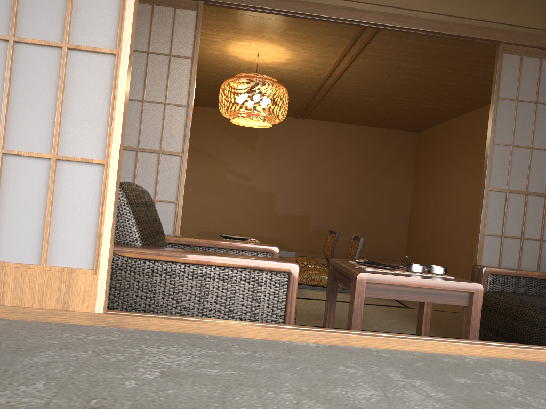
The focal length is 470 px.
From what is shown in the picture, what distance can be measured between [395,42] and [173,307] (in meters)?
3.93

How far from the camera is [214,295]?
1.74 m

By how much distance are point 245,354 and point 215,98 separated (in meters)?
7.32

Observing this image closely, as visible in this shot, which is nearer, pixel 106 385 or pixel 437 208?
pixel 106 385

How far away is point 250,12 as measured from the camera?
4.33 m

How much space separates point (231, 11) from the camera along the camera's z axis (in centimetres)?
435

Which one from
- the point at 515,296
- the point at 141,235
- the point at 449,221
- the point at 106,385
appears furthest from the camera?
the point at 449,221

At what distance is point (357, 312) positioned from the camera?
75.5 inches

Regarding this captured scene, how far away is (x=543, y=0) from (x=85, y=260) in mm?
3346

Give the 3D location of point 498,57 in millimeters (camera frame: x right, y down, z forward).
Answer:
(1447, -1002, 3030)

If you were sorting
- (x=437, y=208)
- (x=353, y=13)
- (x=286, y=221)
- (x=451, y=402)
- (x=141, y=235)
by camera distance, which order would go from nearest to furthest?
(x=451, y=402) → (x=141, y=235) → (x=353, y=13) → (x=437, y=208) → (x=286, y=221)

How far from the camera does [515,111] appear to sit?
306 centimetres

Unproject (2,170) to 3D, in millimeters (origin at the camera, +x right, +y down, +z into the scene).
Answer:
(-1640, -266, 2870)

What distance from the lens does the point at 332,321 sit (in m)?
2.38

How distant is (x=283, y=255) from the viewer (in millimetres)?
4294

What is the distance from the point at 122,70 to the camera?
1.21m

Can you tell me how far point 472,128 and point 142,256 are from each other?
6.45m

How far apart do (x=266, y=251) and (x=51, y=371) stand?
5.50ft

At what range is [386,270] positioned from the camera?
210 centimetres

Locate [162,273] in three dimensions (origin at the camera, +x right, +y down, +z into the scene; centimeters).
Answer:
(-40, 22, 172)

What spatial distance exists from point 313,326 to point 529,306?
1297 mm

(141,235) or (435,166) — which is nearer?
(141,235)

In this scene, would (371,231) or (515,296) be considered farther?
(371,231)
